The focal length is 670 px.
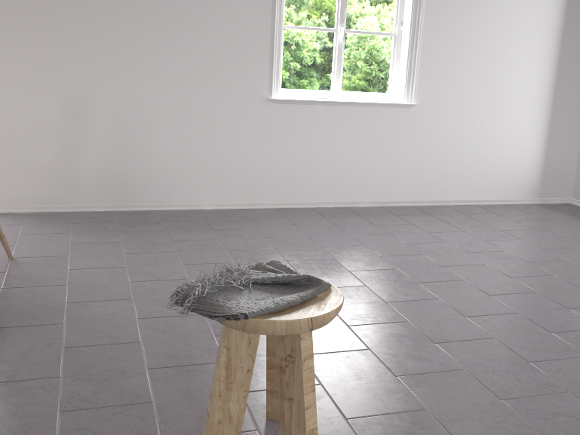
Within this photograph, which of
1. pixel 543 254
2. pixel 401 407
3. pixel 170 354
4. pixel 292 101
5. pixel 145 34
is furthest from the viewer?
pixel 292 101

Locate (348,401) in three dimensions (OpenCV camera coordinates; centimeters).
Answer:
(21, 65, 236)

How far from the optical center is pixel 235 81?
5.00 meters

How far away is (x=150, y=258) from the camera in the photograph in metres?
3.88

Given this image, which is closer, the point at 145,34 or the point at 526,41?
the point at 145,34

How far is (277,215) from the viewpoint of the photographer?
16.7 feet

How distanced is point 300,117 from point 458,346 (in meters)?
2.77

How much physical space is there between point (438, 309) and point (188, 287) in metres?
1.68

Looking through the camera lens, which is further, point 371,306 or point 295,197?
point 295,197

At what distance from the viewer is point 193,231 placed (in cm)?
450

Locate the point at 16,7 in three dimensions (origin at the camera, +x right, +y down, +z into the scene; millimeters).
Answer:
(-1801, -1384, 4472)

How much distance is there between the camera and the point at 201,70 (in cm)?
490

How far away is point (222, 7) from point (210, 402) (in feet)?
11.5

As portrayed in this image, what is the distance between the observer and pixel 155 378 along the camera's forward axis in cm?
246

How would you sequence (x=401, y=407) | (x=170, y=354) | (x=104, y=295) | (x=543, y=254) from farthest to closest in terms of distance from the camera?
(x=543, y=254), (x=104, y=295), (x=170, y=354), (x=401, y=407)

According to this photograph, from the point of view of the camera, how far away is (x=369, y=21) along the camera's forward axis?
17.7ft

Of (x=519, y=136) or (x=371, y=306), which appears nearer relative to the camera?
(x=371, y=306)

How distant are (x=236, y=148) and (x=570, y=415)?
3353mm

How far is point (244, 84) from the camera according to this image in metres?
5.02

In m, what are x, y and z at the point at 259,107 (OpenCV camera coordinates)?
(-0.23, -0.84, 5.09)

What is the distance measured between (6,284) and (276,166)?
2413 millimetres

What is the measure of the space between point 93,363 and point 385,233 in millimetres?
2615

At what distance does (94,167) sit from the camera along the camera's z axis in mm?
4854
